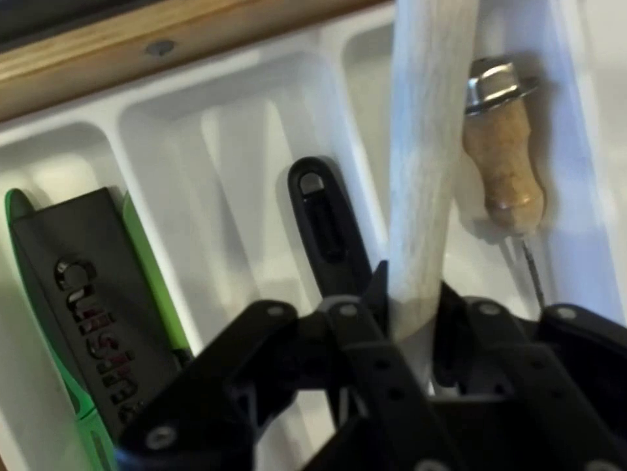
Input: Measured from the camera, is the black sleeve located at [96, 308] farther than the divider located at [358, 133]? (Y/N)
Output: Y
Input: How far is the spot at pixel [153, 213] from me, looking through this camera? Use millimeters.
Output: I'd estimate 197 mm.
Input: Which is further off, the spatula located at [427, 169] or the drawer located at [82, 78]?
Output: The drawer, it's more distant.
Input: The spot at pixel [535, 397] or the spot at pixel [36, 254]: which one is nearer the camera?
Output: The spot at pixel [535, 397] is the nearer one.
Input: Camera distance of the spot at pixel [23, 357]? Use millimeters.
Output: Somewhere near 226 mm.
Input: Quick one: depth of the spot at pixel [147, 400]? Use millimeters.
Output: 233 mm.
